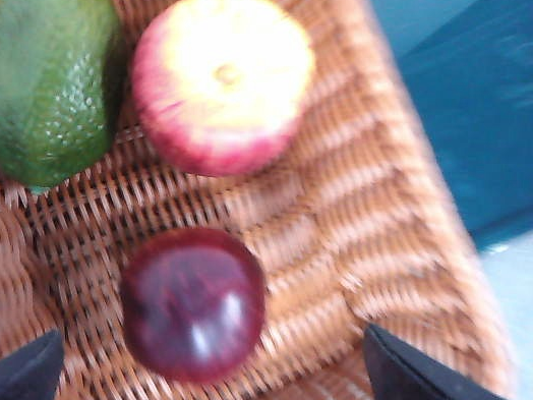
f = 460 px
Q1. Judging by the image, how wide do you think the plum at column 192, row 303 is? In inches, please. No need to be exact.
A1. About 2 inches

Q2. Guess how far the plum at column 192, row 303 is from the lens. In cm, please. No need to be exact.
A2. About 16 centimetres

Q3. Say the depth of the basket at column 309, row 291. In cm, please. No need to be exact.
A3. About 23 centimetres

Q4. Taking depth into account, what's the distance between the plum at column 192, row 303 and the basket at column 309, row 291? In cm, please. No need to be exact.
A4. About 9 centimetres

